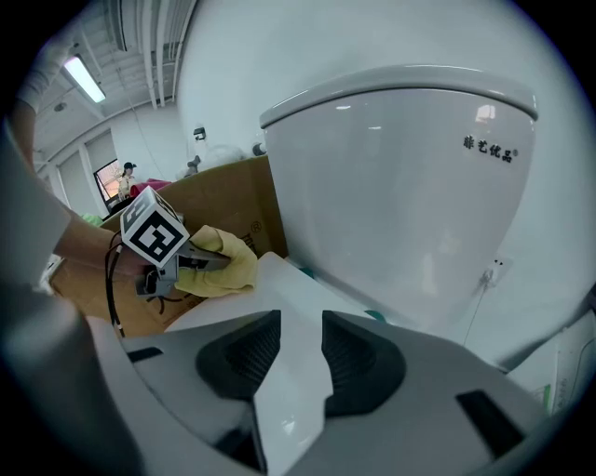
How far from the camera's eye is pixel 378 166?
120 millimetres

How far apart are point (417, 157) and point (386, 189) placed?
4.2 cm

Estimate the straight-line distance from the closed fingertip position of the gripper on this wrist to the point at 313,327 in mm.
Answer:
112

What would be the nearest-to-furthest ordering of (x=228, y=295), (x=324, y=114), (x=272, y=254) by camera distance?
1. (x=324, y=114)
2. (x=228, y=295)
3. (x=272, y=254)

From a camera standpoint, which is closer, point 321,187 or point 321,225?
point 321,187

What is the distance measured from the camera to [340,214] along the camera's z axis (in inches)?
7.35

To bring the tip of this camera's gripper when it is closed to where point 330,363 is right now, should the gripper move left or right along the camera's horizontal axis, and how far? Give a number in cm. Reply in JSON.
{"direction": "right", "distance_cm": 3.1}

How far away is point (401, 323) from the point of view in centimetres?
18.2

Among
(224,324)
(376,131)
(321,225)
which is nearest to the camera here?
(224,324)

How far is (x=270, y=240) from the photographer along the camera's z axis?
1.487ft

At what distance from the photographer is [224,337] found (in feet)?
0.17

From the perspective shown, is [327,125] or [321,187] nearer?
[327,125]

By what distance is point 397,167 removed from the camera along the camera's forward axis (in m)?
0.11

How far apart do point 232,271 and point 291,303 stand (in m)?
0.14

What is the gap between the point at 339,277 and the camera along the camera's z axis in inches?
9.91

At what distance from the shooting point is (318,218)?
0.730ft

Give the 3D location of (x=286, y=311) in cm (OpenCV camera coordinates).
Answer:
(-2.2, 11.5, 21.5)

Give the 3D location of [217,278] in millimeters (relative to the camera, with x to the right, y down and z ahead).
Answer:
(-165, 74, 254)

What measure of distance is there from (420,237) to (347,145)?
0.12 metres

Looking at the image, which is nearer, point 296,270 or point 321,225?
point 321,225

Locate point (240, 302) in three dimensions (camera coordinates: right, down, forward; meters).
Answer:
(-0.113, 0.117, 0.244)

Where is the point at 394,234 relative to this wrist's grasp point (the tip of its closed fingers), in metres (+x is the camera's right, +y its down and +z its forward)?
(0.113, -0.061, 0.035)

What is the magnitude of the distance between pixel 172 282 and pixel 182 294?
190 millimetres

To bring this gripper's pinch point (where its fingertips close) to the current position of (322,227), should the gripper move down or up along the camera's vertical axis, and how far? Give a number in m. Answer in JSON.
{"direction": "up", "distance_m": 0.076}

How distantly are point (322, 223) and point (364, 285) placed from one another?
12.3cm

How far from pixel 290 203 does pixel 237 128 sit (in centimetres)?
76.5

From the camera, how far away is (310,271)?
0.32m
